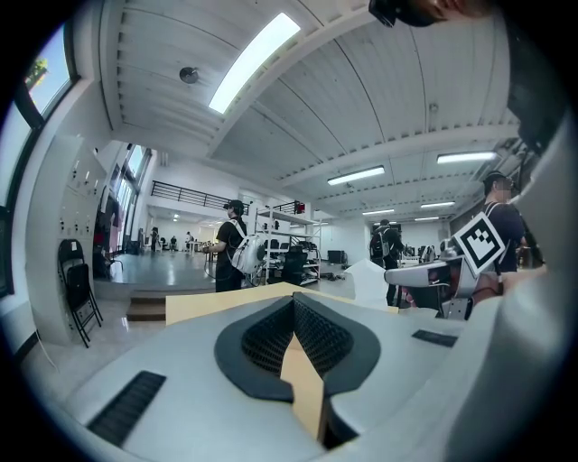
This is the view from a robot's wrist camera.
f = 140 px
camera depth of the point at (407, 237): 194.9 inches.
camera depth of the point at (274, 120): 64.0 inches.
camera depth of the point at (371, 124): 59.6 inches.
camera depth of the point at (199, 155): 79.6 inches.
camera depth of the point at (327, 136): 74.8 inches.
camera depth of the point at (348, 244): 215.3 inches.
